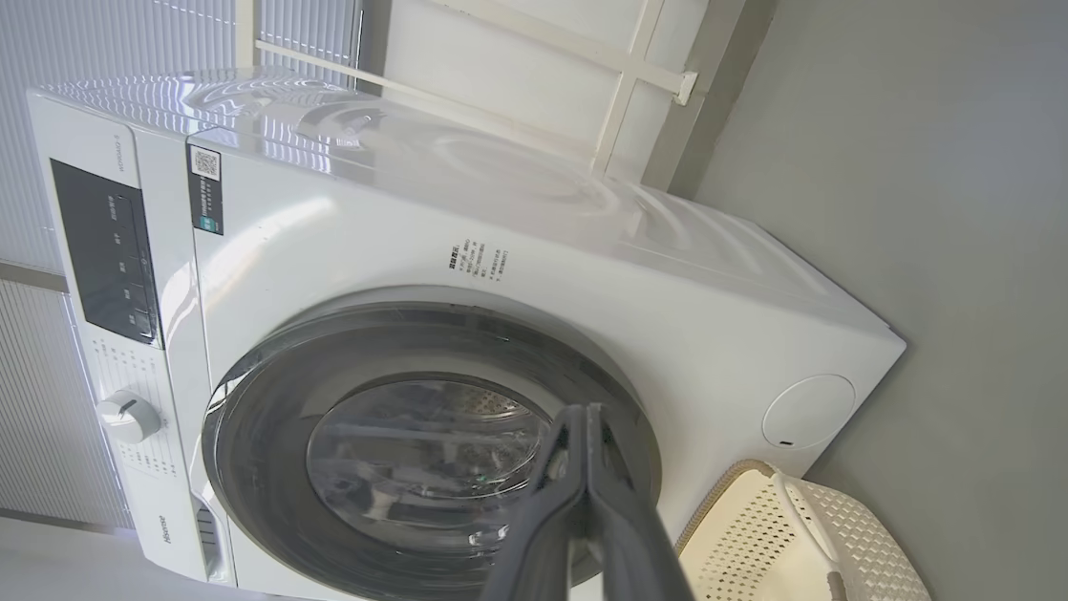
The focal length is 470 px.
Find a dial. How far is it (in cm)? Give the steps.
Location: (131, 416)
Edge pixels: (115, 391), (143, 439)
Span in the image = √((143 - 115)² + (439 - 391)²) = 56 px
Real span ≈ 5.4 cm
Distance = focal length · real span / span in the image = 470 · 5.4 / 56 = 45.3 cm
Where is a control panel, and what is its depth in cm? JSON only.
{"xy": [104, 247], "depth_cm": 36.5}
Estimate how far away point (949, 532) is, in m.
0.408
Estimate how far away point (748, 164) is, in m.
0.871
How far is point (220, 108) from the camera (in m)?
0.413
